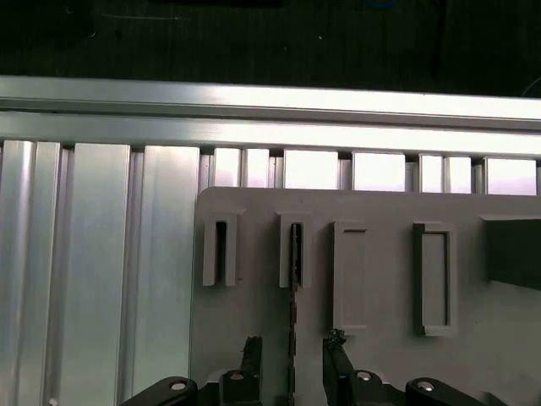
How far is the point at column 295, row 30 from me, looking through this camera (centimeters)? 103 centimeters
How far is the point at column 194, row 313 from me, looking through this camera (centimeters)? 18 centimeters
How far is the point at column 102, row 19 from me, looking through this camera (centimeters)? 101 centimeters
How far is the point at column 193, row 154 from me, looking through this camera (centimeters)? 19 centimeters
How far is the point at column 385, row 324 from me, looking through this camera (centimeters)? 18 centimeters
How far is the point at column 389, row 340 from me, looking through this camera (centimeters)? 18 centimeters
